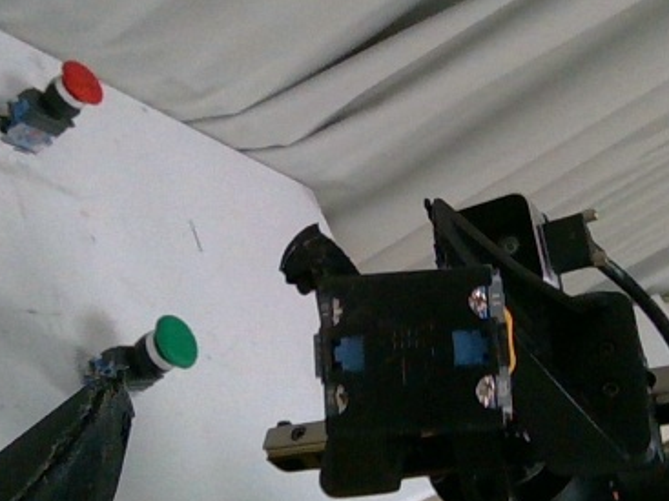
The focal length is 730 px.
> Where does the green button sit laterally compared with the fingertips?
Left 13.6cm
> Looking down the gripper's axis, how far ahead of the tips is the green button?
29.1cm
